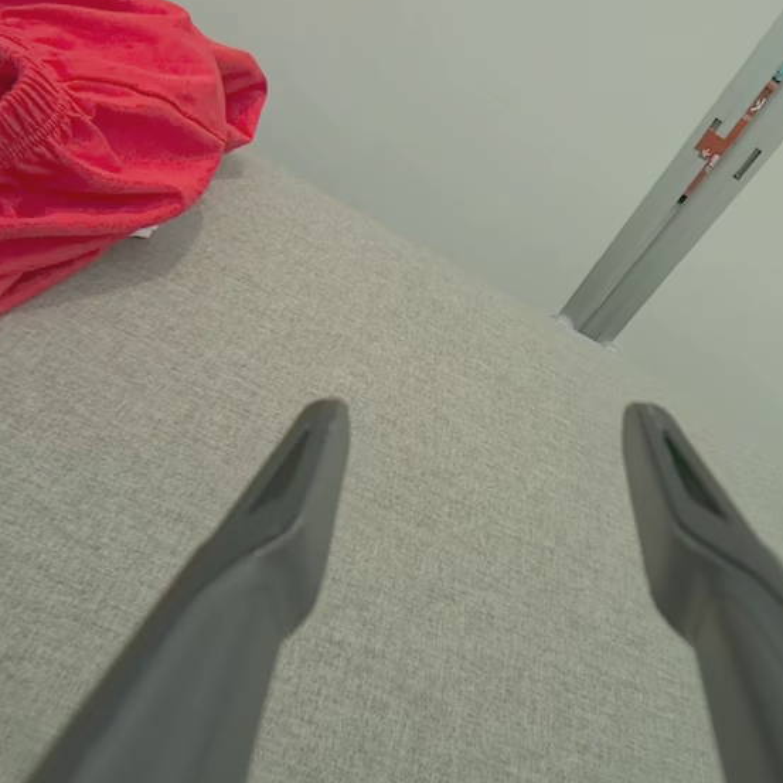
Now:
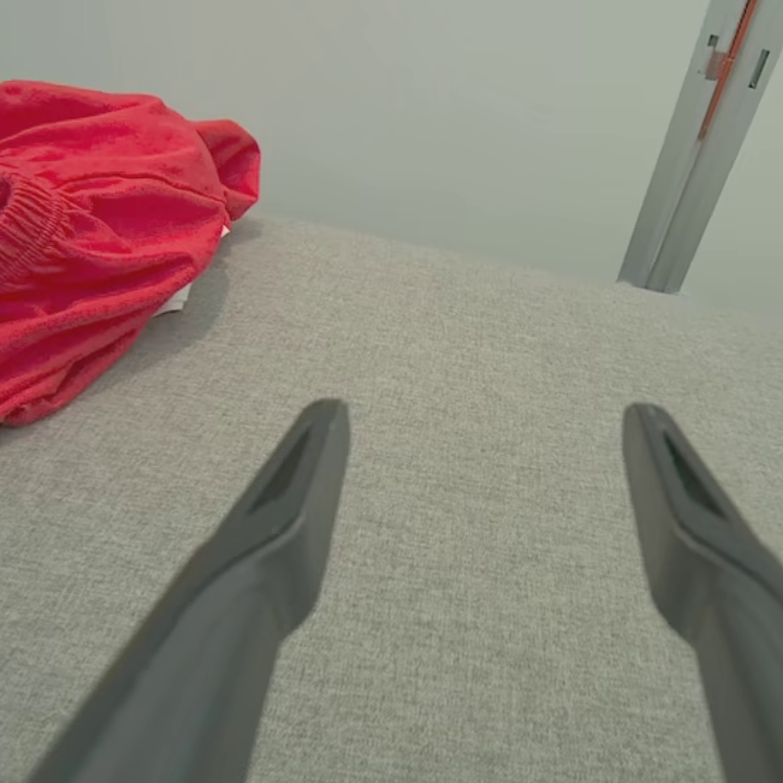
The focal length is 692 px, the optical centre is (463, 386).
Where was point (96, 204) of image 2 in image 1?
[100, 112]
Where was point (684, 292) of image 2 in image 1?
[617, 346]
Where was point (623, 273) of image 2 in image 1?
[566, 309]
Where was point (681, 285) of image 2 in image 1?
[615, 337]
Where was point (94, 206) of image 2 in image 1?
[97, 113]
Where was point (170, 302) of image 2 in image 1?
[141, 230]
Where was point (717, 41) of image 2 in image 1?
[719, 125]
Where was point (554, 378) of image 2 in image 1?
[501, 415]
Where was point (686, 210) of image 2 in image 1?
[642, 270]
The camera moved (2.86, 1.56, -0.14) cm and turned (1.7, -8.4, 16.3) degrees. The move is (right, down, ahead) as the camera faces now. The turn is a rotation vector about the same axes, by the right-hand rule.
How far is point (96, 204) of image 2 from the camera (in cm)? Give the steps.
In image 1: (100, 112)
Lens distortion: small
With the camera's turn undone = (100, 112) rotated by (-1.7, 8.4, -16.3) degrees = (169, 243)
Shift in x = 169 − 96 = 73 px
Pixels from centre = 169 − 463 = -294 px
Depth = (focal length × move right − pixels from centre × move ahead) ÷ shift = (692 × 2.86 − (-294) × (-0.14)) ÷ 73 = (1979.12 − 41.16) ÷ 73 = 1937.96 ÷ 73 = 26.5 cm
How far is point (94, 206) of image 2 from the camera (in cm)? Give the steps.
In image 1: (97, 113)
Lens distortion: small
With the camera's turn undone = (97, 113) rotated by (-1.7, 8.4, -16.3) degrees = (167, 245)
Shift in x = 167 − 94 = 73 px
Pixels from centre = 167 − 463 = -296 px
Depth = (focal length × move right − pixels from centre × move ahead) ÷ shift = (692 × 2.86 − (-296) × (-0.14)) ÷ 73 = (1979.12 − 41.44) ÷ 73 = 1937.68 ÷ 73 = 26.5 cm
